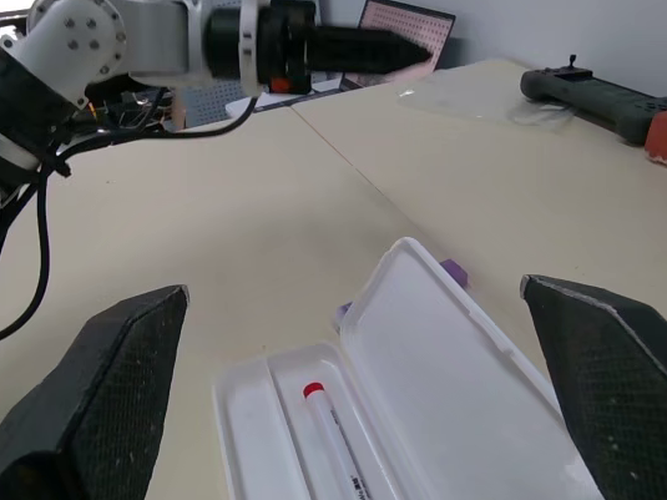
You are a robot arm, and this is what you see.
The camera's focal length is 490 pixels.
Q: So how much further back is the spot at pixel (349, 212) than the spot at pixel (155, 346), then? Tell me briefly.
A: 0.419 metres, approximately.
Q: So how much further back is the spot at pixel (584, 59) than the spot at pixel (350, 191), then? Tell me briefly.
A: 0.206 metres, approximately.
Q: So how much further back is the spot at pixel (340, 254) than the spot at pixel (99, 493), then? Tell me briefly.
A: 0.383 metres, approximately.
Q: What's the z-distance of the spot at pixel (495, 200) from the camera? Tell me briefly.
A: Around 0.500 metres.
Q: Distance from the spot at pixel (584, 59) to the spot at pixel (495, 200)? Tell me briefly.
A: Roughly 0.395 metres in a straight line.
